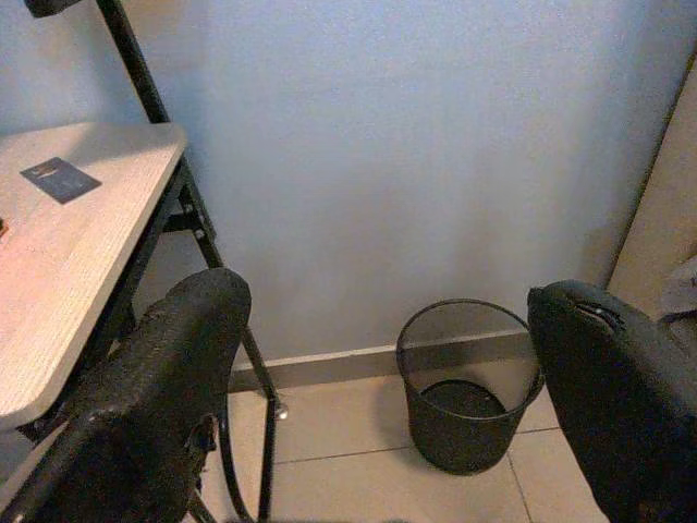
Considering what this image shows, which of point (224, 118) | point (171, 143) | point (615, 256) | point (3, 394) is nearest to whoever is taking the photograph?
point (3, 394)

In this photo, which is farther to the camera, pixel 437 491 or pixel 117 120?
pixel 437 491

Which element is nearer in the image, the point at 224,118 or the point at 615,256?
the point at 224,118

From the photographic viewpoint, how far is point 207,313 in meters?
0.078

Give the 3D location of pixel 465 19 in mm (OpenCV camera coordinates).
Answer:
(145, -316, 570)

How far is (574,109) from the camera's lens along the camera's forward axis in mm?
653

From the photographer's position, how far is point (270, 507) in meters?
0.799

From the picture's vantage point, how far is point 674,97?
0.648 meters

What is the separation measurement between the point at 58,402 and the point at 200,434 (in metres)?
0.282

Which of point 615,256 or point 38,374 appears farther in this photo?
point 615,256

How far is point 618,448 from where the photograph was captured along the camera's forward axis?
0.225ft

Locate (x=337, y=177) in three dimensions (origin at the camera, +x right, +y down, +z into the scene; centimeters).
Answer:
(-2.5, -13.6, 69.8)

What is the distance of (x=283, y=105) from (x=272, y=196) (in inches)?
5.87

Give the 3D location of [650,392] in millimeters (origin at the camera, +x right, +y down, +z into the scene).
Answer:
(42, 18, 62)

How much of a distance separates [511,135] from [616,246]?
0.332 metres

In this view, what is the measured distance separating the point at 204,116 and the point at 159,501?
62.6 centimetres

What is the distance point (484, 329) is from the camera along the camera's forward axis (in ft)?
3.041

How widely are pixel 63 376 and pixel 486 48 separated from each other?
59.9 centimetres

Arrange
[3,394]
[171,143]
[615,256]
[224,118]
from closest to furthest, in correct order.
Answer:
1. [3,394]
2. [171,143]
3. [224,118]
4. [615,256]

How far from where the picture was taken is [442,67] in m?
0.605

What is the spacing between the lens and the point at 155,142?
510 mm

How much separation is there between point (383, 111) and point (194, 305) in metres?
0.609

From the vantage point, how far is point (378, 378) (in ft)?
3.314
